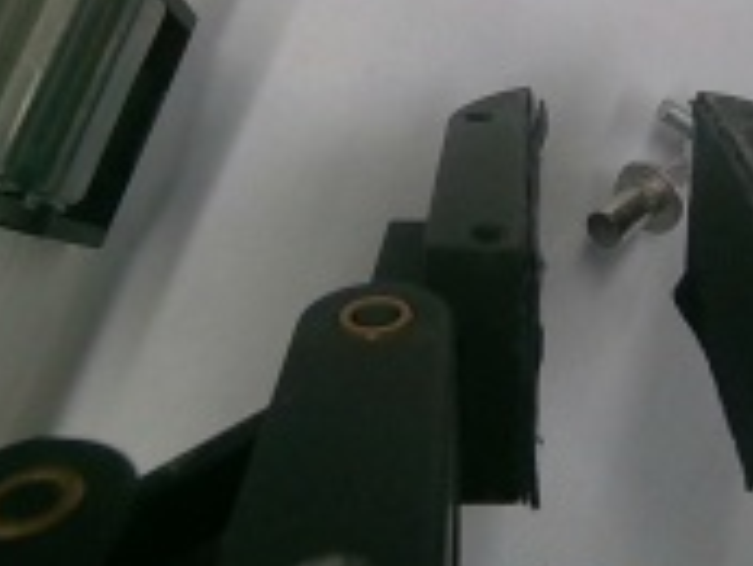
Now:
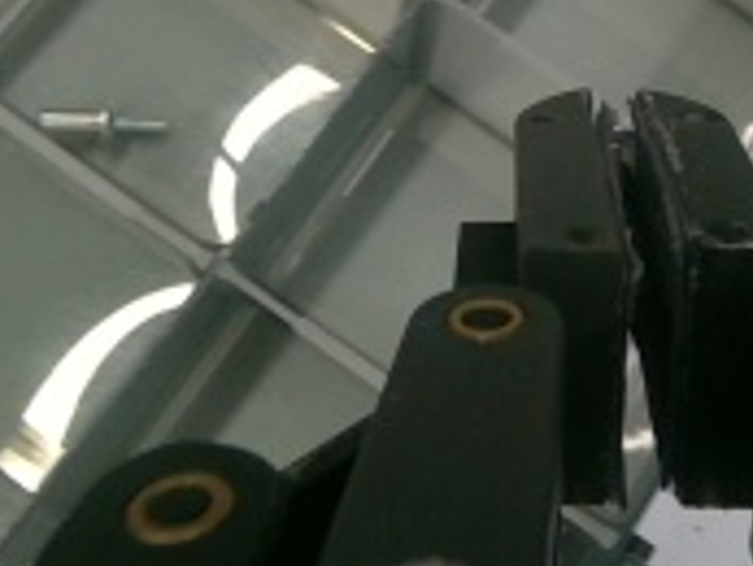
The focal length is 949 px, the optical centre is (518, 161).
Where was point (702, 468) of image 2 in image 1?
on the gripper
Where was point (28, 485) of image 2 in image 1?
out of view
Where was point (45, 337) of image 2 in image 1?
out of view
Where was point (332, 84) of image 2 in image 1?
out of view
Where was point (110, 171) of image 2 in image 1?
out of view
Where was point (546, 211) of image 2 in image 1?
on the gripper
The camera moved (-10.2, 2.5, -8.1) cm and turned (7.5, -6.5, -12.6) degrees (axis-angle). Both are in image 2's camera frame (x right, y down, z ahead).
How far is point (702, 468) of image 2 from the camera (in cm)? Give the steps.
In image 1: it moves with the camera, so can't triangulate
Estimated depth ~ 8.3 cm
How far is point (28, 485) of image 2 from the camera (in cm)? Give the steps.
In image 1: out of view, so can't triangulate
Estimated depth ~ 15.3 cm
